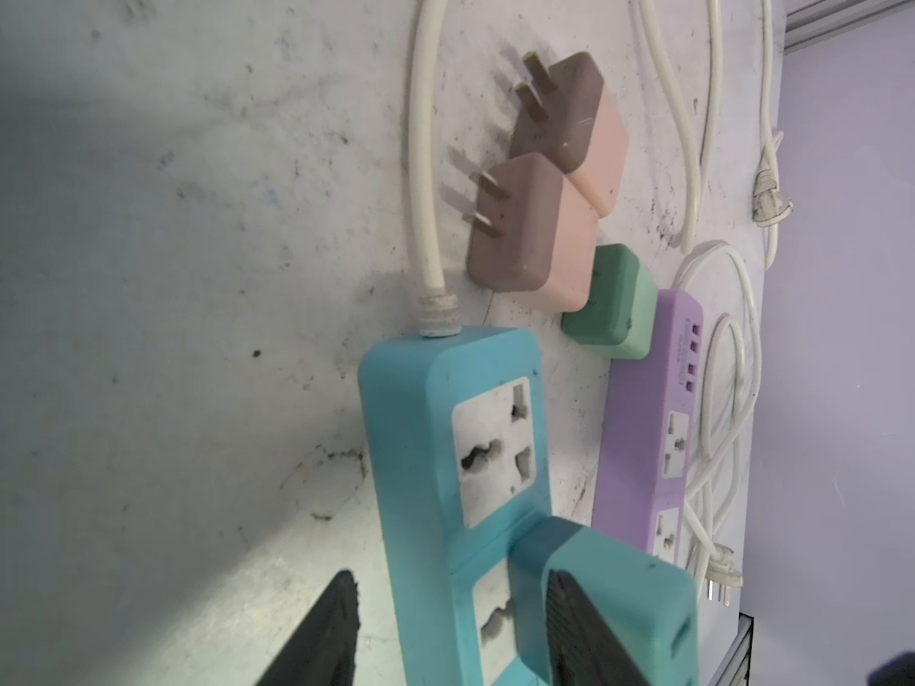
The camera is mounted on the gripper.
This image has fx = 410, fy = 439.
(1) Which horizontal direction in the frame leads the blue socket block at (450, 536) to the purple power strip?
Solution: Right.
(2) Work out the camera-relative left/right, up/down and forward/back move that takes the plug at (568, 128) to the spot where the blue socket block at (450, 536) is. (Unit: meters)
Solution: 0.042 meters to the left, 0.122 meters down, 0.038 meters back.
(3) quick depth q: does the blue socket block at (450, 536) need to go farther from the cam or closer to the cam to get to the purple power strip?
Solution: Farther.
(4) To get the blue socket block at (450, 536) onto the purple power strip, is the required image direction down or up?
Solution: Up.
